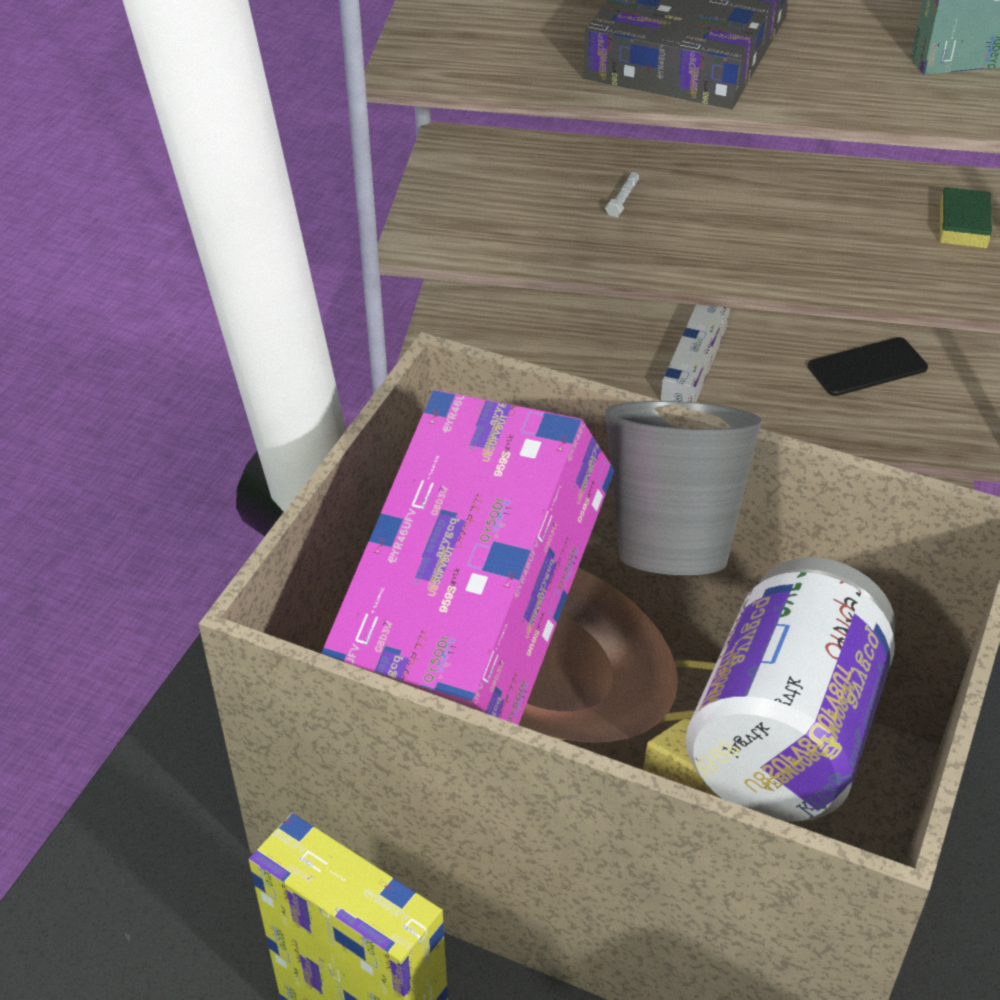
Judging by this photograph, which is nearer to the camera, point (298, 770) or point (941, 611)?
point (298, 770)

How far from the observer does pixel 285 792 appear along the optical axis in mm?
872

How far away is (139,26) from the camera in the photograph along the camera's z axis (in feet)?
2.334

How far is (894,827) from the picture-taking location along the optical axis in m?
0.951

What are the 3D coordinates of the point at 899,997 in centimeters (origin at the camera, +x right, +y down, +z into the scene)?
(22.9, 28.6, 87.5)

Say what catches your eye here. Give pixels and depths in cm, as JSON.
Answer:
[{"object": "box", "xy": [474, 553], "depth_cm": 78.4}, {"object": "cup", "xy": [678, 485], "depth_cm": 83.5}]

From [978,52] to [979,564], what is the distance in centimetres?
94.0

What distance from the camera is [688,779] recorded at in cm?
83.6

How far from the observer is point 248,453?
2.241 meters

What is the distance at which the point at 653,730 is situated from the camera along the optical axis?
100.4cm

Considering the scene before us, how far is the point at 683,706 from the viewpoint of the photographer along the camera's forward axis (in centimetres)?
101.7

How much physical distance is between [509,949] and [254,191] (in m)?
0.452

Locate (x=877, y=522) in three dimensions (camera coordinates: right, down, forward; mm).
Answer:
(220, 13, 889)

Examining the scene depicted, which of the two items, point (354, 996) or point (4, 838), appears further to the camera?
point (4, 838)

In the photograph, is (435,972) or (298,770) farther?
(298,770)

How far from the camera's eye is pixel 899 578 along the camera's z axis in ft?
2.989

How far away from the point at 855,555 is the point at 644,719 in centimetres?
16.9

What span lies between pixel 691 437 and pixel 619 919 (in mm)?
260
